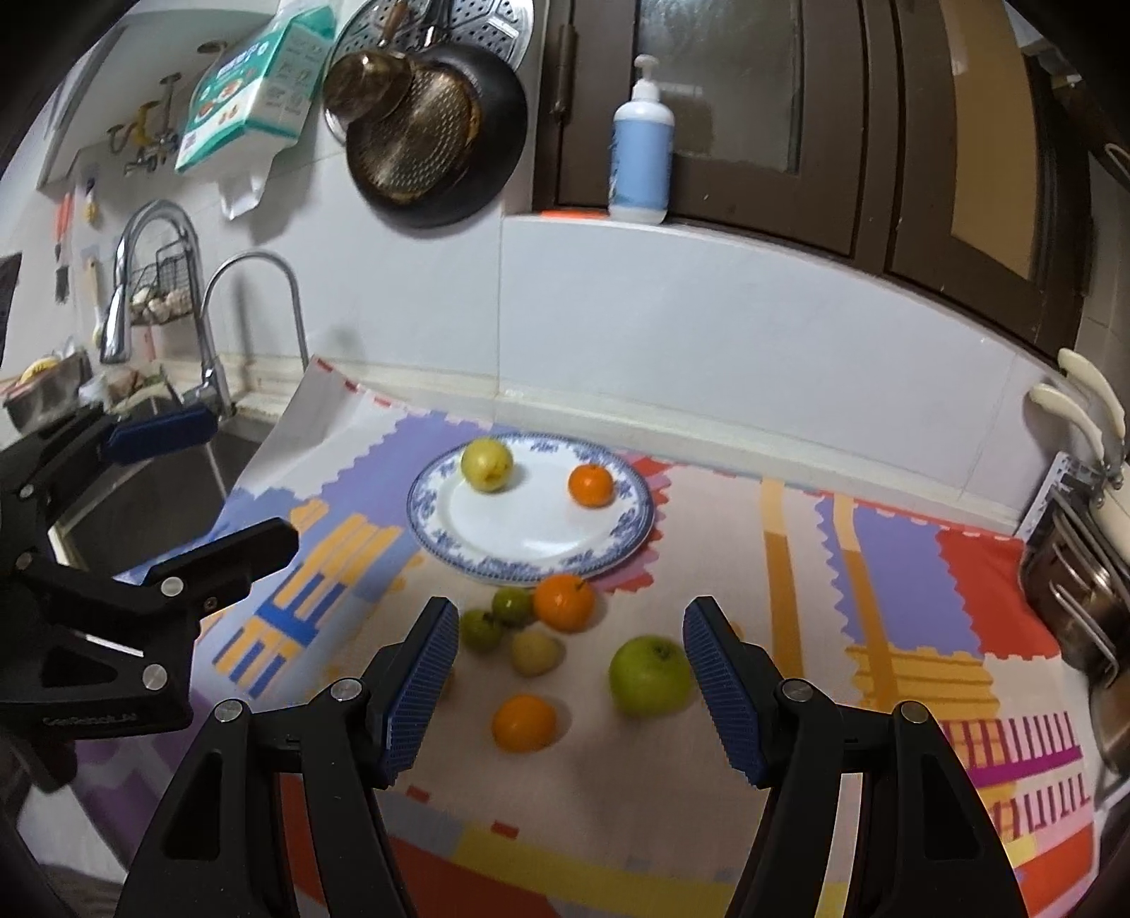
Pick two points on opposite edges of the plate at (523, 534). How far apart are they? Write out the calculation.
Real size ≈ 21.4 cm
Opposite edges: (407, 504), (653, 513)
Apparent size = √((653 - 407)² + (513 - 504)²) = 246 px
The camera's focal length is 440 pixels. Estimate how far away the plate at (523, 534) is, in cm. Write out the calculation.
Depth = focal length × real size / apparent size = 440 × 21.4 / 246 = 38.3 cm
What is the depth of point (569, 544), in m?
0.35
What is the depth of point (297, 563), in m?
0.30
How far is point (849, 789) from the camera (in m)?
0.17
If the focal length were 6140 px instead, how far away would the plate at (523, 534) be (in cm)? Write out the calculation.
Depth = focal length × real size / apparent size = 6140 × 21.4 / 246 = 534.1 cm
